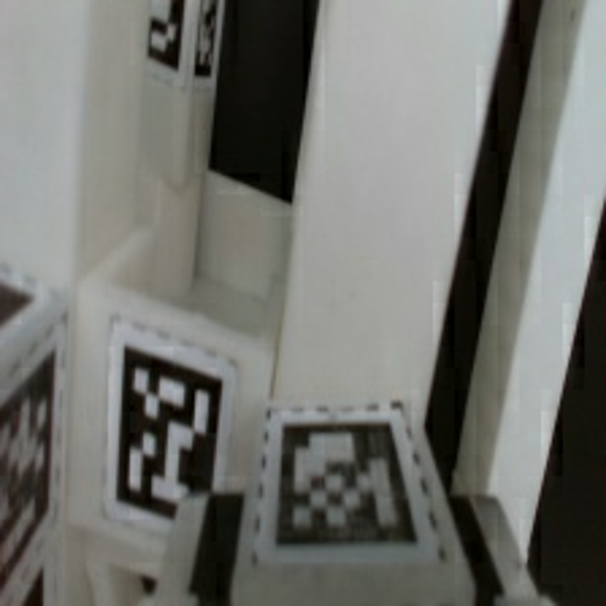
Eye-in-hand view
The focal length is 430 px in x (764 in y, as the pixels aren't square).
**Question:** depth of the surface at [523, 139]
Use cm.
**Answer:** 17.3

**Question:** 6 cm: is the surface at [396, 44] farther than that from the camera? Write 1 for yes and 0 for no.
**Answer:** 1

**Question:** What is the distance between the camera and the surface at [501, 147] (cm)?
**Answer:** 17.9

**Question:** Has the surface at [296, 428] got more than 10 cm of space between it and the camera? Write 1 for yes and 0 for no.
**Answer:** 0

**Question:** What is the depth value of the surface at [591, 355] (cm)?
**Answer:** 19.4

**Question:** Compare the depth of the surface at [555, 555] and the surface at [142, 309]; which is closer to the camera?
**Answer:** surface at [142, 309]

